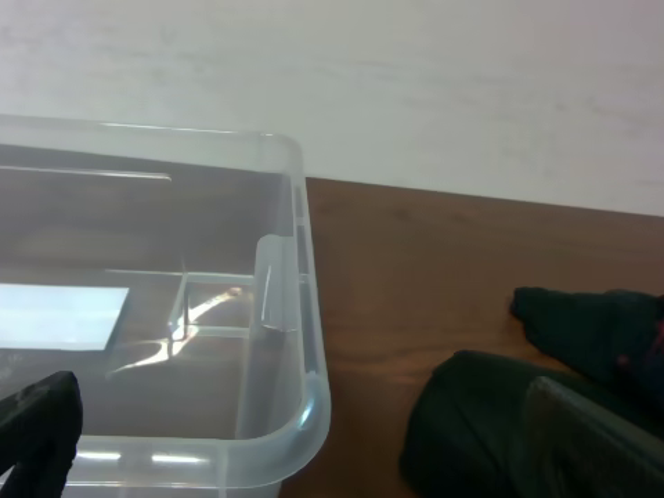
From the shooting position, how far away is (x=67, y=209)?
33.3 cm

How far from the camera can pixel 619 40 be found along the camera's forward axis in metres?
0.536

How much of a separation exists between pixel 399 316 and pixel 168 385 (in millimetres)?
201

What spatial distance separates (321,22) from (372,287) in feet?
1.018

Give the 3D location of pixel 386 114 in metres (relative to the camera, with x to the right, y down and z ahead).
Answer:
(0.068, -0.171, 0.573)

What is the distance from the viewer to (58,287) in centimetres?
34.4

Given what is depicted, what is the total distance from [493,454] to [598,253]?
39.5cm

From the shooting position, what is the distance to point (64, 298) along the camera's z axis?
335 millimetres

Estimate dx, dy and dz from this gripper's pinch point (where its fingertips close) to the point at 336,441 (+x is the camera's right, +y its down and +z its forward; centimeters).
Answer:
(1.0, 8.6, 18.7)

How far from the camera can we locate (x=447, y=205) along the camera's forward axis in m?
0.602

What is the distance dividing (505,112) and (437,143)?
88 millimetres

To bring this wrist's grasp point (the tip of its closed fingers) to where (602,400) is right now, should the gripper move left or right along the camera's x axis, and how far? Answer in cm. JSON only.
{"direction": "right", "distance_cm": 18.9}

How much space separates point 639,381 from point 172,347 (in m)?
0.315

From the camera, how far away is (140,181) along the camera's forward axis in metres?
0.327

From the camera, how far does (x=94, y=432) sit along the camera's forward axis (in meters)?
0.249

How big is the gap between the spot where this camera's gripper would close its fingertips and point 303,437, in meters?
0.045

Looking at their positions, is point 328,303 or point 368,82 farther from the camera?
point 368,82

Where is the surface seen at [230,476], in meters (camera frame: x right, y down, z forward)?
(-0.028, 0.063, 0.122)

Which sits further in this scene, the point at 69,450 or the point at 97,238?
the point at 97,238

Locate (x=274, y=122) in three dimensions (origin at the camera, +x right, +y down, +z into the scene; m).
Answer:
(-0.075, -0.163, 0.574)

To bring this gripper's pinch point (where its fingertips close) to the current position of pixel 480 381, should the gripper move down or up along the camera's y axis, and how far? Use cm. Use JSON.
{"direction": "down", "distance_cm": 4.0}

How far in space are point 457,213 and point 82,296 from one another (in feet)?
1.434

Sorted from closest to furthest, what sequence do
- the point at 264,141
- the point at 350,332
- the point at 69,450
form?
the point at 69,450
the point at 264,141
the point at 350,332

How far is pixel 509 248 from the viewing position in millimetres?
524

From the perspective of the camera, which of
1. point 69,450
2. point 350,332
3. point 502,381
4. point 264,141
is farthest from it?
point 350,332

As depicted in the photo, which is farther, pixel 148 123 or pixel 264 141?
pixel 148 123

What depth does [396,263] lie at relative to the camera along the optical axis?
465mm
